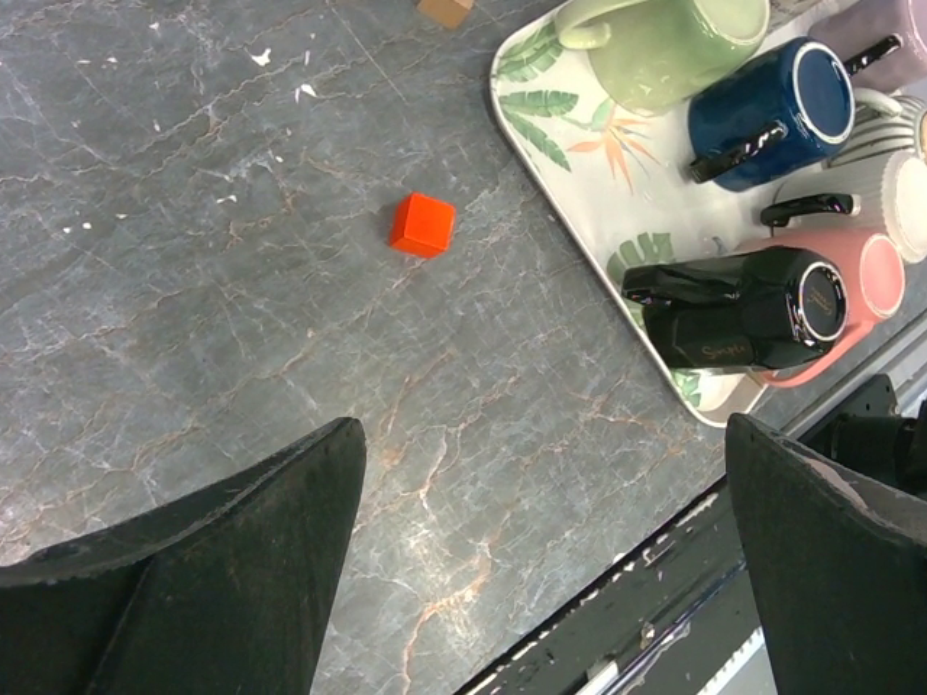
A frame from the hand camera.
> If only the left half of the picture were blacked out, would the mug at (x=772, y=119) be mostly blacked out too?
no
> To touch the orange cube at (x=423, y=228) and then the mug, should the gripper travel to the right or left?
right
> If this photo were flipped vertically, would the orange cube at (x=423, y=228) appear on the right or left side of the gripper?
left
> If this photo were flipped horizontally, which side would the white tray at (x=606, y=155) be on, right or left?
left
